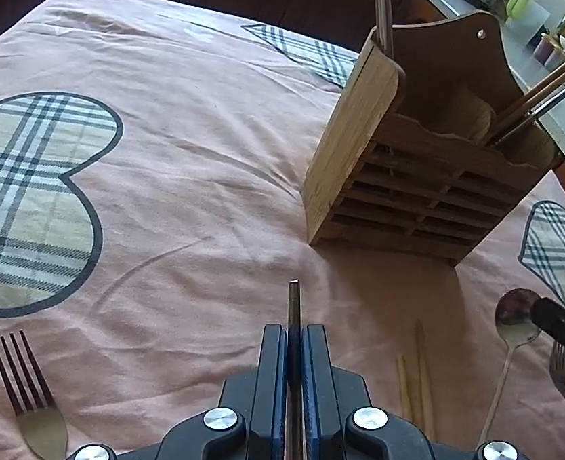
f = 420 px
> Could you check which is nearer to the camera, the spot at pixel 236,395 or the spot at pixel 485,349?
The spot at pixel 236,395.
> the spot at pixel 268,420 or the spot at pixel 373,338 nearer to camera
The spot at pixel 268,420.
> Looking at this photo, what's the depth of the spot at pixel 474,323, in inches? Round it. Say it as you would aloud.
Thirteen inches.
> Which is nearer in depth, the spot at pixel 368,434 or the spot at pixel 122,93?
The spot at pixel 368,434.
